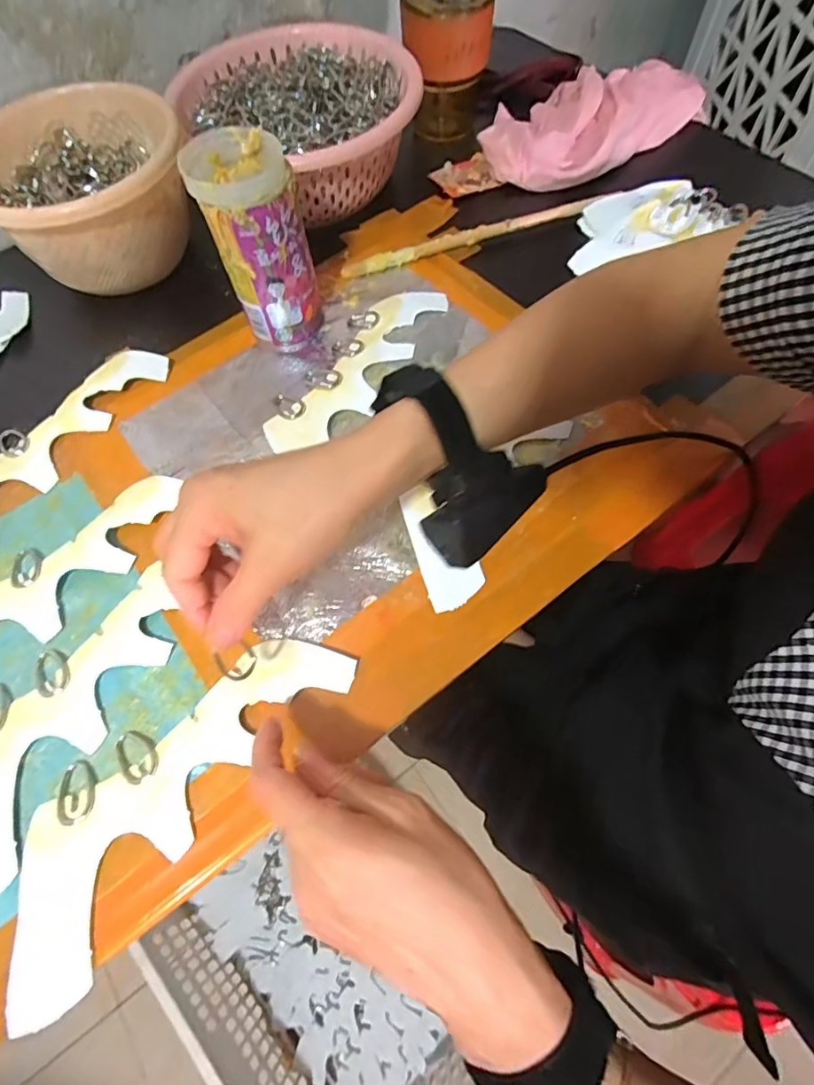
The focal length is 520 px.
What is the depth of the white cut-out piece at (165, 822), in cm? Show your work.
Edges: (339, 651), (7, 1036)
Real size: about 28.6 cm
Apparent size = sqrt((339 - 7)^2 + (1036 - 651)^2) = 508 px
Depth = focal length * real size / apparent size = 520 * 28.6 / 508 = 29.3 cm
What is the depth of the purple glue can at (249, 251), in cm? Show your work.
Edges: (208, 130), (310, 344)
Real size: about 17.7 cm
Apparent size = sqrt((310 - 208)^2 + (344 - 130)^2) = 237 px
Depth = focal length * real size / apparent size = 520 * 17.7 / 237 = 38.8 cm
